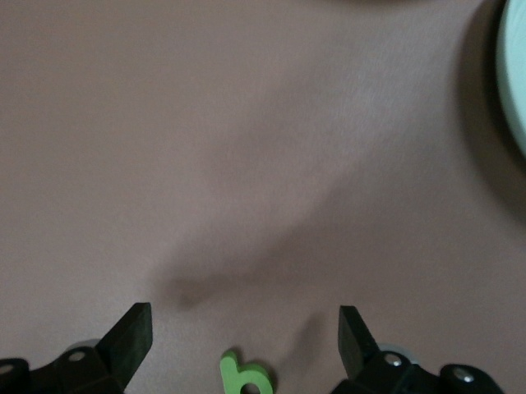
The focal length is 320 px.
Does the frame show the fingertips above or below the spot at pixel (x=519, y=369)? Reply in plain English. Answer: In the frame, the fingertips are above the spot at pixel (x=519, y=369).
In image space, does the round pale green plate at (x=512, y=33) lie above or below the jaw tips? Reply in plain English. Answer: The round pale green plate at (x=512, y=33) appears above the jaw tips in the camera image.
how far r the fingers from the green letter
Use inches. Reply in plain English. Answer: Straight-line range from the fingertips to the green letter: 1.4 in.
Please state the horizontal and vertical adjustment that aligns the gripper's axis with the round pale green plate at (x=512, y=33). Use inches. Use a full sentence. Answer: To line the gripper up with the round pale green plate at (x=512, y=33) in its own frame, it should move 5.5 in right and 5.9 in up.
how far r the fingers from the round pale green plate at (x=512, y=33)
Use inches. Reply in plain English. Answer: Straight-line range from the fingertips to the round pale green plate: 8.0 in.
